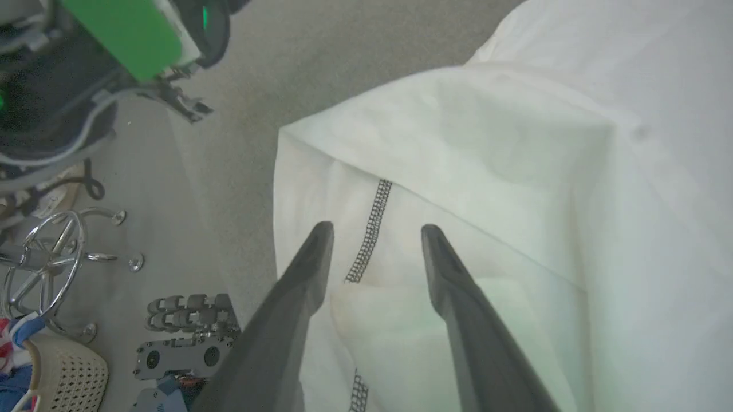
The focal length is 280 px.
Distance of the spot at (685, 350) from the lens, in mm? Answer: Roughly 96 millimeters
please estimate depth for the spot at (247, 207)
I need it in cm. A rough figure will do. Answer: Roughly 19 centimeters
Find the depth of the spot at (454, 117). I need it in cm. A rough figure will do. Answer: Roughly 16 centimeters
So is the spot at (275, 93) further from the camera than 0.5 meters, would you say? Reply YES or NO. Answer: NO
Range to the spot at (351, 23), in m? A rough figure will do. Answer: Roughly 0.22 meters
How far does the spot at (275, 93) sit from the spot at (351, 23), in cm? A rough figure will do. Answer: Roughly 8 centimeters
